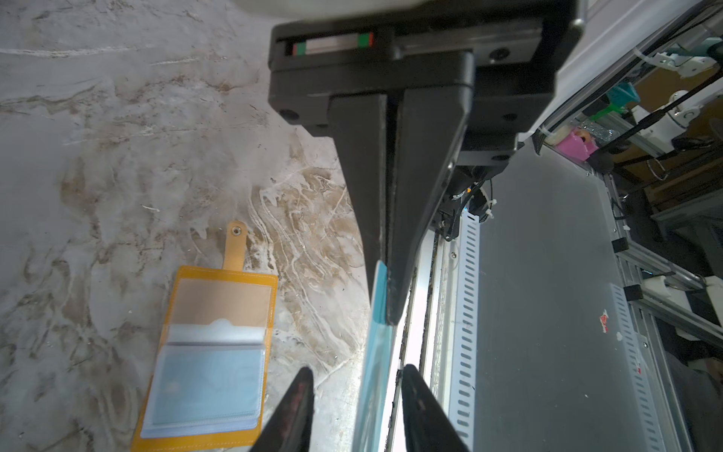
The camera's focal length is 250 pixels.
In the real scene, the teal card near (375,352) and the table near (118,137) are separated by 402 mm, point to point.
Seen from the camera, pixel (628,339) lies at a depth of 501 mm.
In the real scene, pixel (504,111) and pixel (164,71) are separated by 470 mm, point to point.
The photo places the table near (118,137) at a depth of 315 mm.
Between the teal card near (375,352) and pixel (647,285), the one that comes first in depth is the teal card near (375,352).
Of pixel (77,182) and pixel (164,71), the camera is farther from pixel (164,71).
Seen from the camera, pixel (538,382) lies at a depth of 390 mm.
